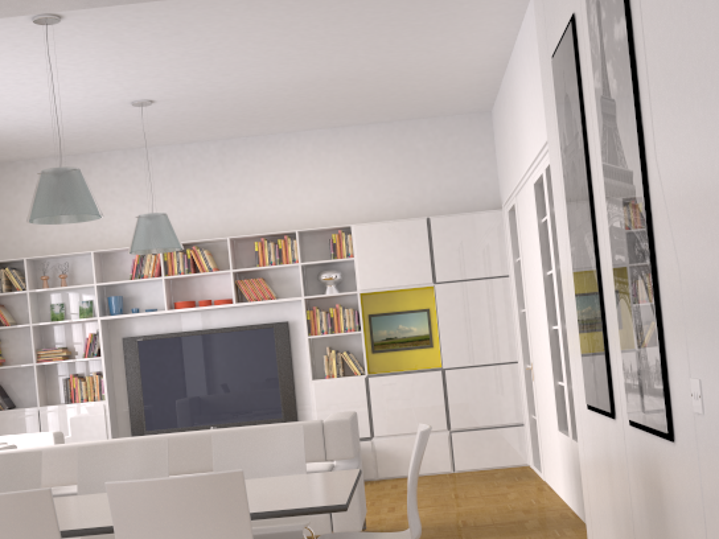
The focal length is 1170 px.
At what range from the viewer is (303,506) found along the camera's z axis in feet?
14.3

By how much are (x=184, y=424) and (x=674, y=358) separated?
8.30 meters

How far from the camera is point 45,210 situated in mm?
7032

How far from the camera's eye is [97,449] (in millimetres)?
6022

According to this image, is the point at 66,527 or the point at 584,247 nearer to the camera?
the point at 66,527

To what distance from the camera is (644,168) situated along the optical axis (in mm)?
3973

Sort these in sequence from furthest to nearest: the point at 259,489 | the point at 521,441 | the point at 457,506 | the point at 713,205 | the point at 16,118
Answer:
1. the point at 521,441
2. the point at 16,118
3. the point at 457,506
4. the point at 259,489
5. the point at 713,205

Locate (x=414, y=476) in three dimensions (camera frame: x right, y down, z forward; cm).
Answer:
(22, 84, 474)

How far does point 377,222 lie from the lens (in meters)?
11.4

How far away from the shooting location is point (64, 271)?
1176 centimetres

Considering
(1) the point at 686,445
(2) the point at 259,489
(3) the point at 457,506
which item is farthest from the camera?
(3) the point at 457,506

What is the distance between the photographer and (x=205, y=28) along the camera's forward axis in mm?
7870

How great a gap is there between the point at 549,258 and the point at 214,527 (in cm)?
508

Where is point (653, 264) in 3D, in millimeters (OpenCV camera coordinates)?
(996, -15, 3963)

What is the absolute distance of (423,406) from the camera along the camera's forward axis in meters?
11.2

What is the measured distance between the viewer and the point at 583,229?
17.6 feet

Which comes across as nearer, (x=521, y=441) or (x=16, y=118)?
(x=16, y=118)

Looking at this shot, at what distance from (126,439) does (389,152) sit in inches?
202

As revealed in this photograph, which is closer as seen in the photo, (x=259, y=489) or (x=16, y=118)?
(x=259, y=489)

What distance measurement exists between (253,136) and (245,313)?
1781 mm

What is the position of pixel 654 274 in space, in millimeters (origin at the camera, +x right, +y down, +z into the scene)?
(998, 16, 3954)

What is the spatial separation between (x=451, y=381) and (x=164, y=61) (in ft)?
14.2

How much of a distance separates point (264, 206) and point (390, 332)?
178cm
